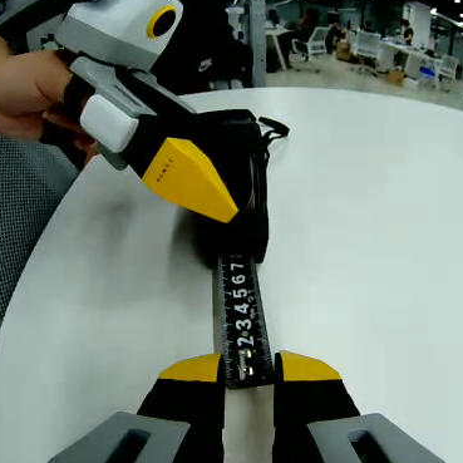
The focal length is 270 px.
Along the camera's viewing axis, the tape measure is 4.5 in out.
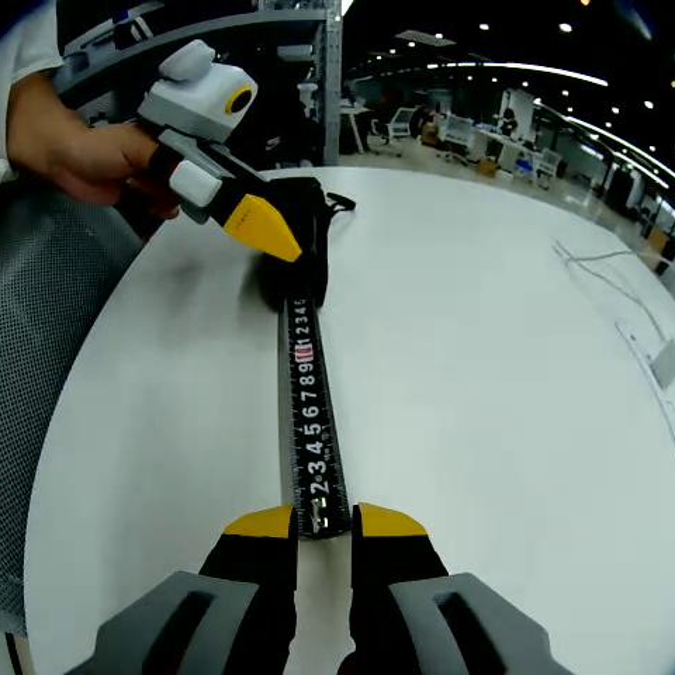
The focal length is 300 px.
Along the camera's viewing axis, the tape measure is 5.1 in out.
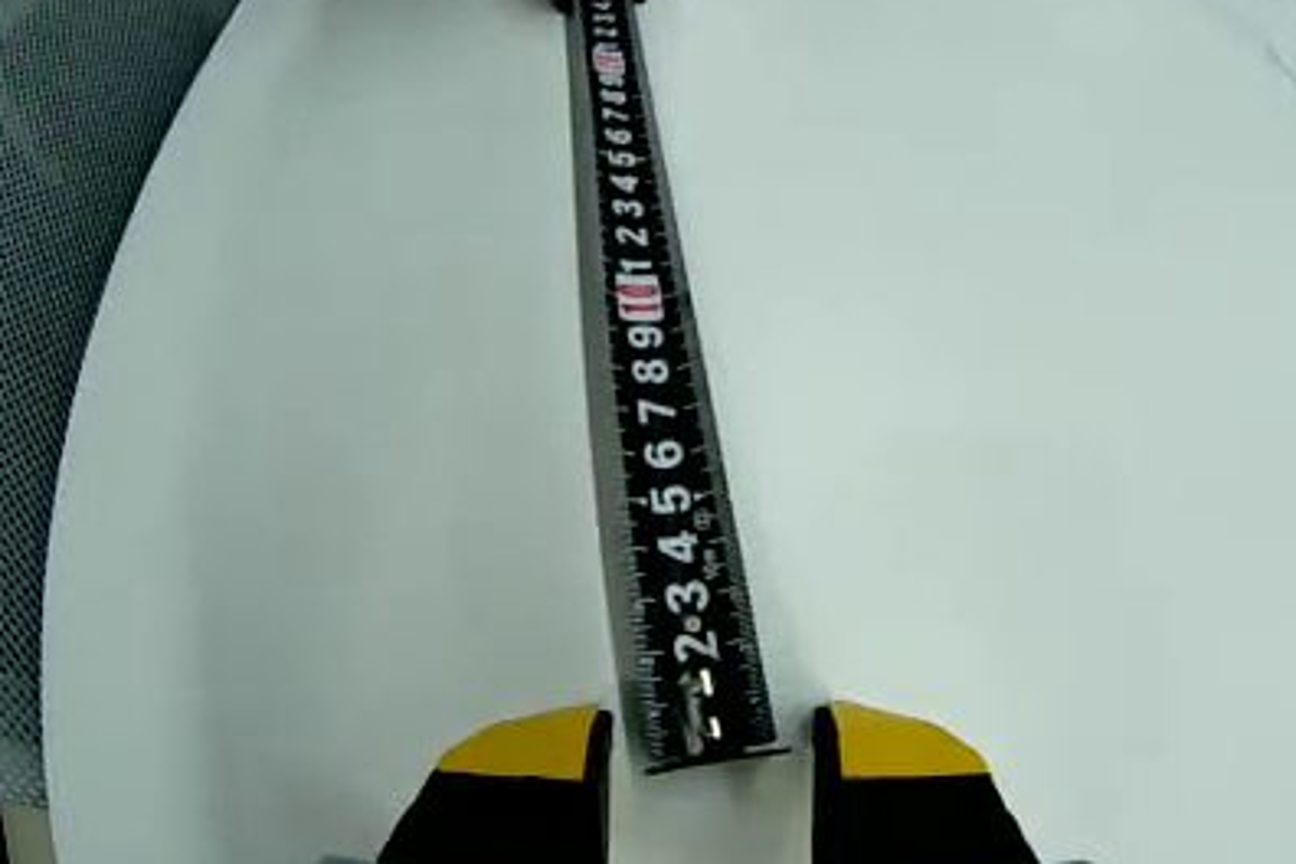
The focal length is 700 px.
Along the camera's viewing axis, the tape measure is 5.4 in out.
